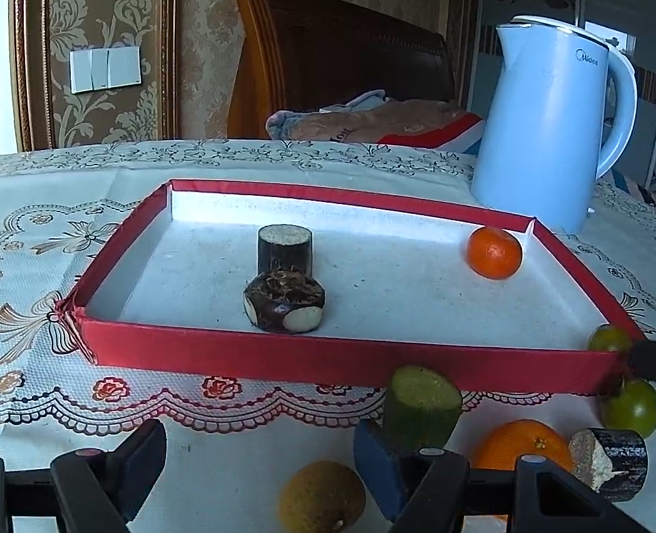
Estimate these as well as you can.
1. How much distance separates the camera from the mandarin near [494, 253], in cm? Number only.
33.2
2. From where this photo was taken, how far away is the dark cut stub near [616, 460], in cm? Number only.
15.6
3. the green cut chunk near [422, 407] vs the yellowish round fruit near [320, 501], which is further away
green cut chunk
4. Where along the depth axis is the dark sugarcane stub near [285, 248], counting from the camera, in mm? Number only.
271
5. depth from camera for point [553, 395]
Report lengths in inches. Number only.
9.3
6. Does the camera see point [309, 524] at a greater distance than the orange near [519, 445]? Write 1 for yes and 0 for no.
0
